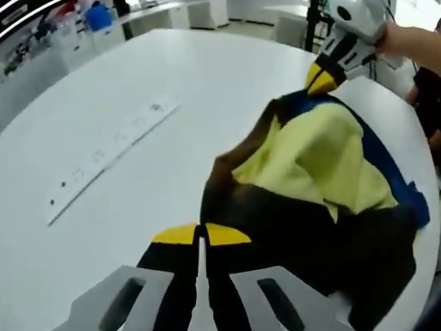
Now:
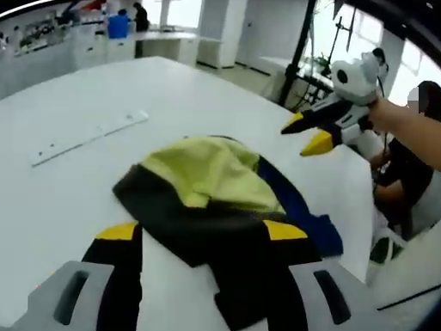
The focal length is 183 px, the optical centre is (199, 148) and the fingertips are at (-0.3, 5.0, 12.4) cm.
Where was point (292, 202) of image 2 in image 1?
[393, 177]
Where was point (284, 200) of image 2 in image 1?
[388, 179]
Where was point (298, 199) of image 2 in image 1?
[395, 171]
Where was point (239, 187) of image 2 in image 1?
[363, 183]
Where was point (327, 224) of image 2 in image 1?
[418, 194]
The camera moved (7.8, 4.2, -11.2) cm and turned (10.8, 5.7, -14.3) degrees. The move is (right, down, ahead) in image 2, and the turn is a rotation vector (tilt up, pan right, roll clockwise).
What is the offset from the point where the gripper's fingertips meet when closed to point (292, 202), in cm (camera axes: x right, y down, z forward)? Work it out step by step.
Same point in image 1: (393, 177)
Lens distortion: too large to triangulate
Depth ≈ 24.4 cm
Right of the camera ≈ 14.1 cm
Down from the camera ≈ 8.3 cm
Offset = (right, down, depth) − fingertips = (14.1, 8.3, 24.4) − (-0.3, 5.0, 12.4) = (14.4, 3.3, 12.0) cm
Would closing now pinch that exact spot? no
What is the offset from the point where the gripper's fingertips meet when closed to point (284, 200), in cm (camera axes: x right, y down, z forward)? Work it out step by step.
Same point in image 1: (388, 179)
Lens distortion: too large to triangulate
Depth ≈ 25.3 cm
Right of the camera ≈ 13.0 cm
Down from the camera ≈ 8.1 cm
Offset = (right, down, depth) − fingertips = (13.0, 8.1, 25.3) − (-0.3, 5.0, 12.4) = (13.3, 3.1, 12.9) cm
Would closing now pinch that exact spot? no
